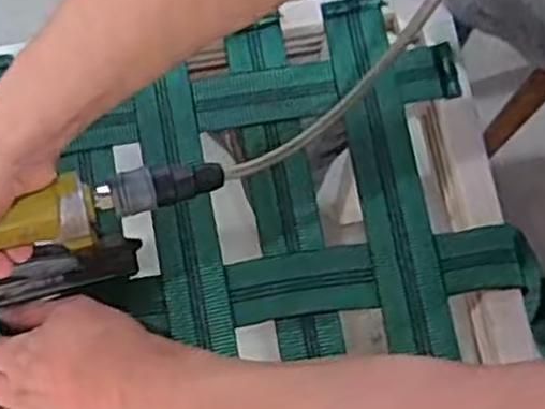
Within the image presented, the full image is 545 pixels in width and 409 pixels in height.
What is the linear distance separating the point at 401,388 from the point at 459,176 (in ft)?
0.91

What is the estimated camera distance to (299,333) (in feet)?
1.86

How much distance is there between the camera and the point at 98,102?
1.422ft

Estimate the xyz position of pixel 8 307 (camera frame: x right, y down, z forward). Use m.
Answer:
(-0.182, 0.070, 0.537)

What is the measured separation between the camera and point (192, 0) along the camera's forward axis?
16.23 inches

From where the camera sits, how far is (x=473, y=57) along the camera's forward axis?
113.0 cm

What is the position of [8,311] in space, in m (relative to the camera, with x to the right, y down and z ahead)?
(-0.183, 0.074, 0.539)

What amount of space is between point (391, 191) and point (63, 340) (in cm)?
26.4

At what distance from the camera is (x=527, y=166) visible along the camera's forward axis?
1127 millimetres

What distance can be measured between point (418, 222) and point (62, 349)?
0.888ft

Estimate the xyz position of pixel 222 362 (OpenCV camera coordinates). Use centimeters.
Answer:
(-2.8, 8.8, 44.9)

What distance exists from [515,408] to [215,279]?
0.928 ft

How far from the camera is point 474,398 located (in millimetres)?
345

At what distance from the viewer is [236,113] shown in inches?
24.45

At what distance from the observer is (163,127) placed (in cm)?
60.2

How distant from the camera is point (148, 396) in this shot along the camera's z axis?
457 mm
